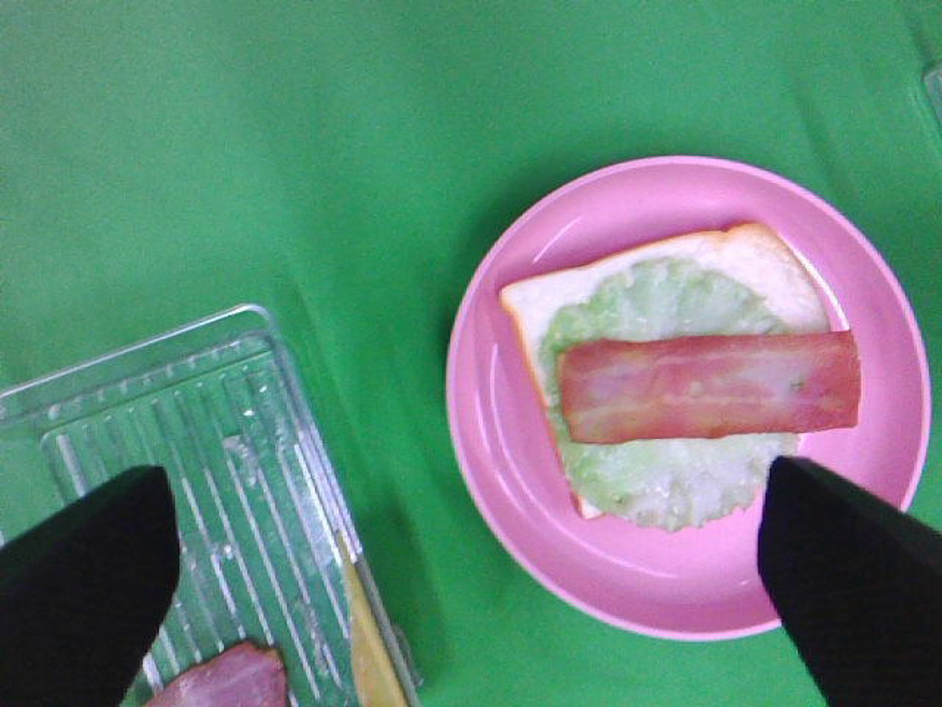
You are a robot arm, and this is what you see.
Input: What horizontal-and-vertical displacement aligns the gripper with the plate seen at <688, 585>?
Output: Right 0.102m / down 0.156m.
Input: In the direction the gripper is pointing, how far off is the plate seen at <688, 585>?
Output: About 0.163m.
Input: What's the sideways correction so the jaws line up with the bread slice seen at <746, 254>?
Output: Right 0.127m.
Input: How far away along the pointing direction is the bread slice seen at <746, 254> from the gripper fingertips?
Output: About 0.210m.
